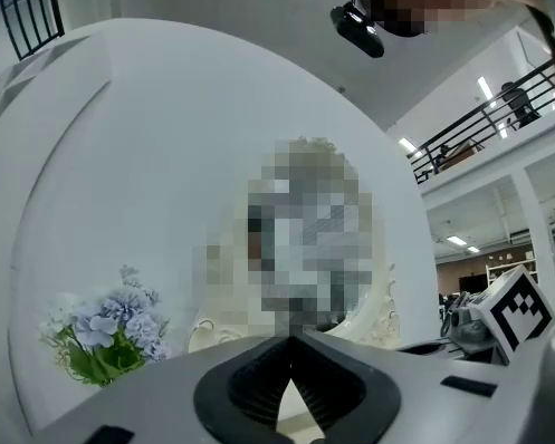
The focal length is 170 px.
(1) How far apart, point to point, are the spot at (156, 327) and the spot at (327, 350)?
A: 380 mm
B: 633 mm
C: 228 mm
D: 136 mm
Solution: C: 228 mm
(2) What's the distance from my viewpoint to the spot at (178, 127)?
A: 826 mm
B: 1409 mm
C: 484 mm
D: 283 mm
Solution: C: 484 mm
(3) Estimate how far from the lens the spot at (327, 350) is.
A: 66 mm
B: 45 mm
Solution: A: 66 mm
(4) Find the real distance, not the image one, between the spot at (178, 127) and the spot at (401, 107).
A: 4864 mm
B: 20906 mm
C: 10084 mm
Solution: A: 4864 mm
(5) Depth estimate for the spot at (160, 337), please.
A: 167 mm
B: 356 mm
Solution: A: 167 mm
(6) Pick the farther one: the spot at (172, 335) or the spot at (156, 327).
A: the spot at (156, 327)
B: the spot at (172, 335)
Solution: B: the spot at (172, 335)
